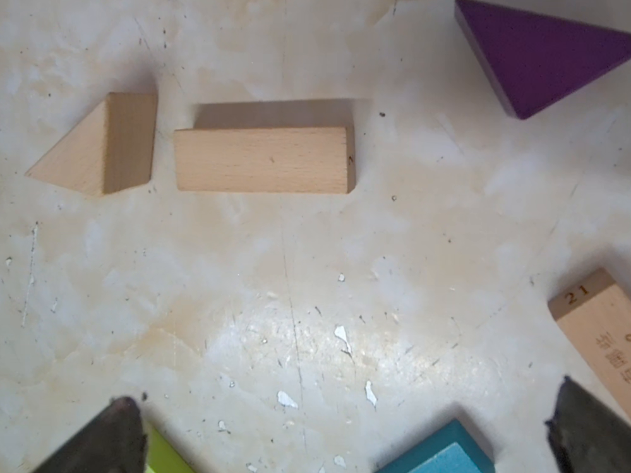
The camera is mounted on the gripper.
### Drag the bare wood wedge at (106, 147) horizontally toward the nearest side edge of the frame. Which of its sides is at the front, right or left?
left

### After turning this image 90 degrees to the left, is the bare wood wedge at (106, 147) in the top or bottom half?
bottom

